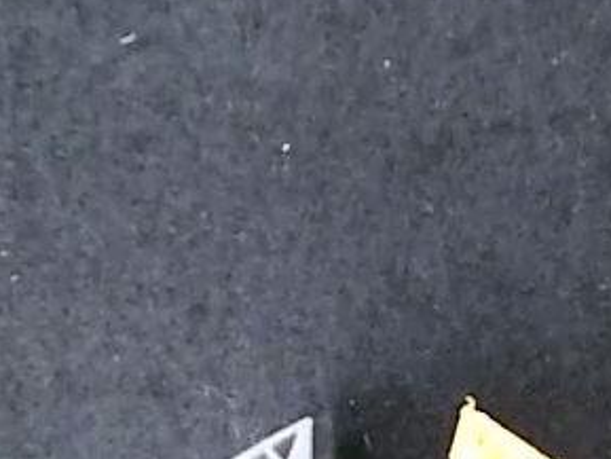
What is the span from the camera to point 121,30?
127 millimetres

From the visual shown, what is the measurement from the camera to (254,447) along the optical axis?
0.114 meters

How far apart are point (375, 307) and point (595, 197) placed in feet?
0.100

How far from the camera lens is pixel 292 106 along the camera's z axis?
12.4cm

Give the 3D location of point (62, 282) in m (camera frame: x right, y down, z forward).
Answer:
(-0.032, 0.007, 0.129)

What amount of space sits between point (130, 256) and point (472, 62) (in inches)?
1.99

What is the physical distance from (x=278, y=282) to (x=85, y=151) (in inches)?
1.19

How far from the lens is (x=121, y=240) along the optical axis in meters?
0.128

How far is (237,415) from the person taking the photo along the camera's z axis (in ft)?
0.411

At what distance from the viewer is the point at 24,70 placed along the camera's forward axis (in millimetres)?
130

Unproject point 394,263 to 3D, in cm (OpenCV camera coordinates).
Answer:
(1.1, 0.4, 12.1)

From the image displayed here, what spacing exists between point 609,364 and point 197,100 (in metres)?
0.062

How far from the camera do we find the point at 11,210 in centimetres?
13.0

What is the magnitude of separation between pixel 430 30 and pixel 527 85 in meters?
0.014

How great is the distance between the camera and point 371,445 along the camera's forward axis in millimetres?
122

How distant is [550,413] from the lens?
0.387ft

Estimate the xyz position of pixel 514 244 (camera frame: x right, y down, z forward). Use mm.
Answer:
(26, 2, 119)

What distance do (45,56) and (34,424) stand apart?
0.048 m
